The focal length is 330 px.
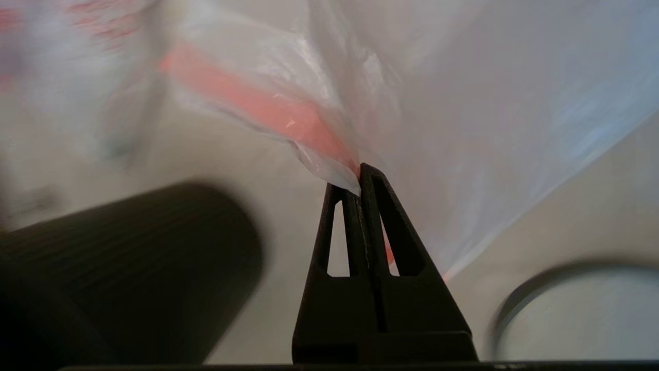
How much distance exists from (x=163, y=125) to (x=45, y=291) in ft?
0.921

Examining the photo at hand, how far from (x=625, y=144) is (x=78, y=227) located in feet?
1.647

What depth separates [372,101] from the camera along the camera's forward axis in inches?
13.89

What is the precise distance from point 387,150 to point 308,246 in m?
0.175

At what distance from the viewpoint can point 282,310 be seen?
0.492 metres

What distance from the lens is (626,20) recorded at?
0.895ft

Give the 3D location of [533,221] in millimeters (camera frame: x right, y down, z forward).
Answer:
(216, 36, 352)

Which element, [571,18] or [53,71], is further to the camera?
[53,71]

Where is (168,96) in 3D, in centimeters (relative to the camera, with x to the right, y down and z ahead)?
(-21.7, -12.1, 42.7)

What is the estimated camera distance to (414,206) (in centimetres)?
38.1

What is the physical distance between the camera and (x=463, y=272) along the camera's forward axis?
0.396m

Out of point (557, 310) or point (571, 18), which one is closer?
point (571, 18)

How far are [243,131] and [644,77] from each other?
407mm

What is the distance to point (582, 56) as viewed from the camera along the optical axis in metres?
0.286

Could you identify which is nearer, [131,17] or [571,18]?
[571,18]

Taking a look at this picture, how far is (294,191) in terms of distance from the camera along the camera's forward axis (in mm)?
423

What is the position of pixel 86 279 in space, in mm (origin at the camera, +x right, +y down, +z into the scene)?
(-183, 68, 239)

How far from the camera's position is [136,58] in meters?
0.407

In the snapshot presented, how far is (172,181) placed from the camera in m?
0.480

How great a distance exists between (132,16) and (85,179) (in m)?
0.317

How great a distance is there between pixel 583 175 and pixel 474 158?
105 millimetres
